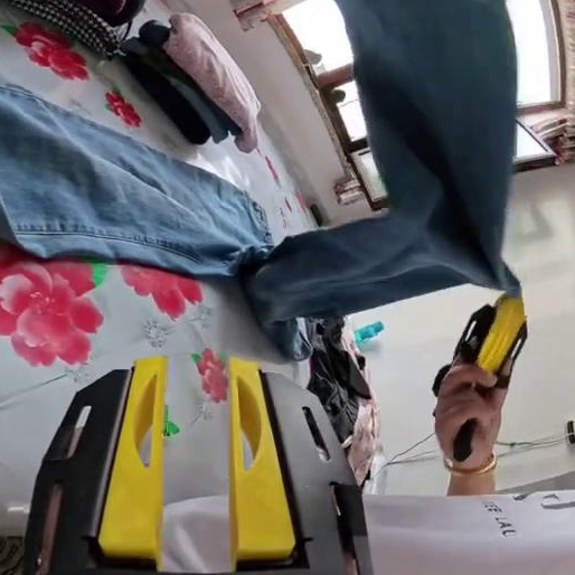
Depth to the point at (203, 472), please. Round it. 12 inches.
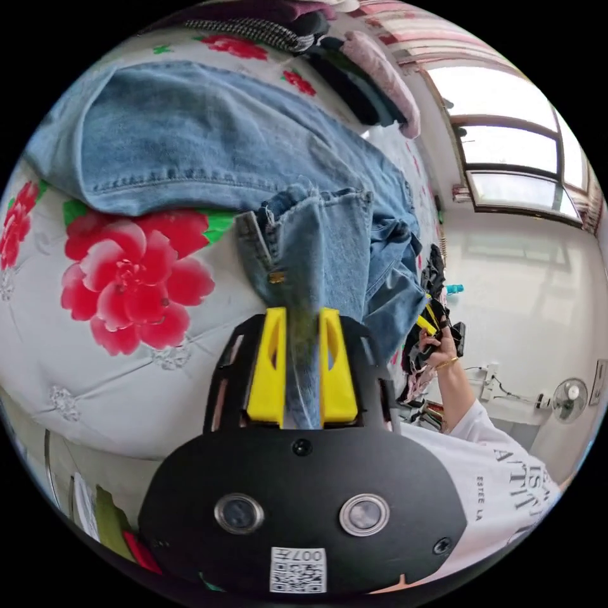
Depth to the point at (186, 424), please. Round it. 4 inches.
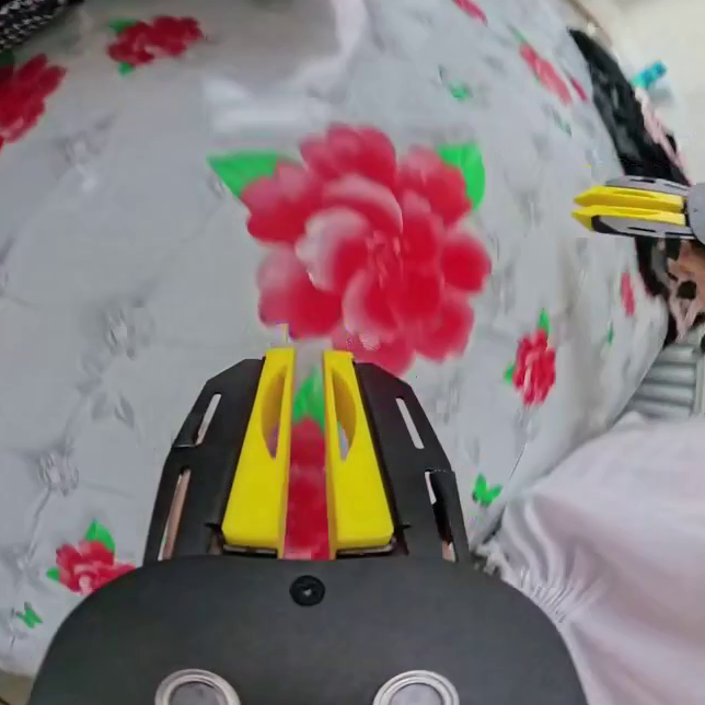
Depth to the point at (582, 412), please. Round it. 8 inches.
